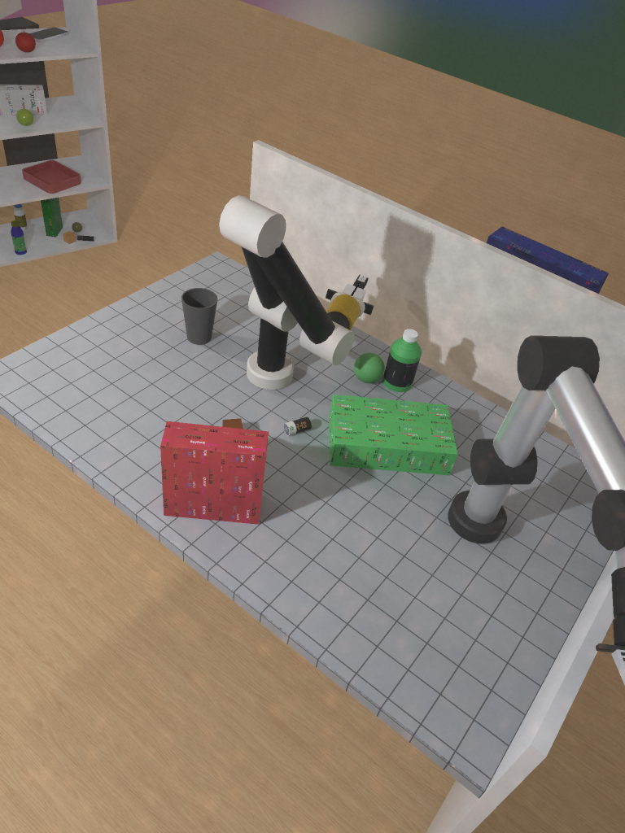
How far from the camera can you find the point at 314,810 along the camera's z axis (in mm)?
1473

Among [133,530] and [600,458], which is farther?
[133,530]

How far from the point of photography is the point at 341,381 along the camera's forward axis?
148.6cm

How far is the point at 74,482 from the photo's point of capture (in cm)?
202.9

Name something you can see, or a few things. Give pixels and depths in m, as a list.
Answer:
- bottle [403, 362]: 1.425 m

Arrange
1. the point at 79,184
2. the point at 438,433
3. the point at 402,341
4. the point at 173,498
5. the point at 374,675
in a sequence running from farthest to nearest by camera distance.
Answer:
the point at 79,184 → the point at 402,341 → the point at 438,433 → the point at 173,498 → the point at 374,675

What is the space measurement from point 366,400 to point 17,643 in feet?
3.49

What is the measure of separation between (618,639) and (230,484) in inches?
23.79

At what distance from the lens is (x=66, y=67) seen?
4456mm

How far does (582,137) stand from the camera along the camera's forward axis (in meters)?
4.70

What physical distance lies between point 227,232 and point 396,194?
278.1 centimetres

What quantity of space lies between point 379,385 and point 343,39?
5.22m

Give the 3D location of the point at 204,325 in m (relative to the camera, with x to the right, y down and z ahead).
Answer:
(-0.235, -0.198, 1.475)

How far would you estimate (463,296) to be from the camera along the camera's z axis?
1563 millimetres

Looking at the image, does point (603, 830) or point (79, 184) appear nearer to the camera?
point (603, 830)

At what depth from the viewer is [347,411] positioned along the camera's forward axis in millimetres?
1326

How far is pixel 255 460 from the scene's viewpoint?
106.7cm

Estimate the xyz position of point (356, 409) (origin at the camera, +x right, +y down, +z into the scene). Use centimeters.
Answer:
(8.6, -1.4, 133.3)
